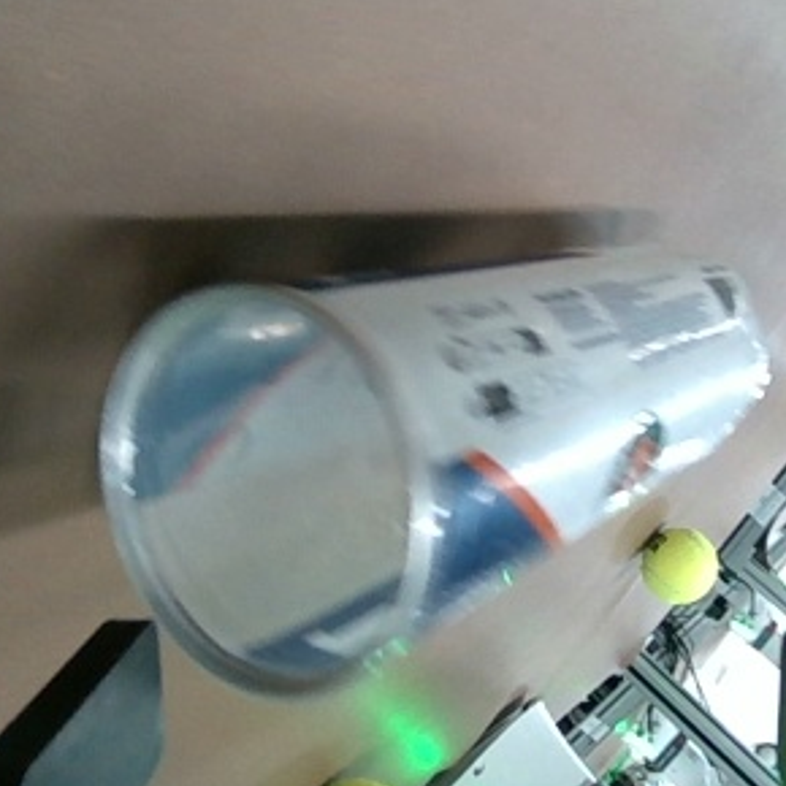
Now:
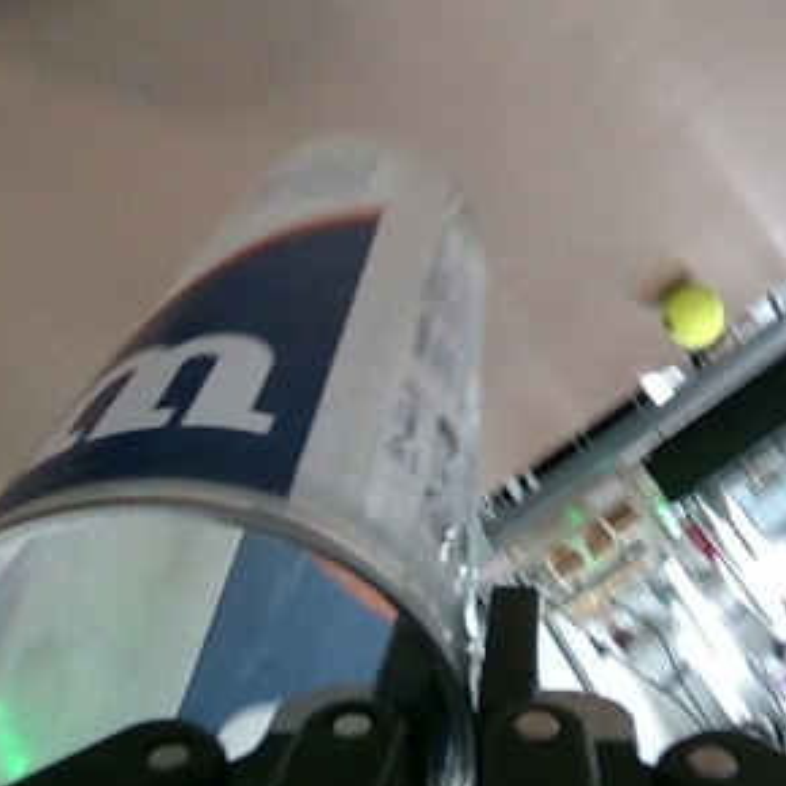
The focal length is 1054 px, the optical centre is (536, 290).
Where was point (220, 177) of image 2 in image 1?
[713, 202]
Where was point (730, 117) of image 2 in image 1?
out of view
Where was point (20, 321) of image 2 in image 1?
hidden
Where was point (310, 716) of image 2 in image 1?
on the gripper
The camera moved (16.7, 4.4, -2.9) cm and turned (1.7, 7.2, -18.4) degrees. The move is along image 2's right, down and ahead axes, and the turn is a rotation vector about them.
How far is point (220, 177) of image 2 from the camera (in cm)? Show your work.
Match in image 1: (713, 202)
Lens distortion: small
Without the rotation = (713, 202) rotated by (-1.7, -7.2, 18.4) degrees = (594, 272)
Parallax in x = 594 − 220 = 374 px
Pixels from centre = 594 − 536 = 58 px
Depth = (focal length × move right − pixels from centre × move ahead) / parallax = (1054 × 16.7 − 58 × (-2.9)) / 374 = (17601.8 − (-168.2)) / 374 = 17770 / 374 = 47.5 cm
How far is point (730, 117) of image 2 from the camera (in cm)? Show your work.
Match in image 1: out of view, so can't triangulate
Depth by eye ≈ 79.5 cm
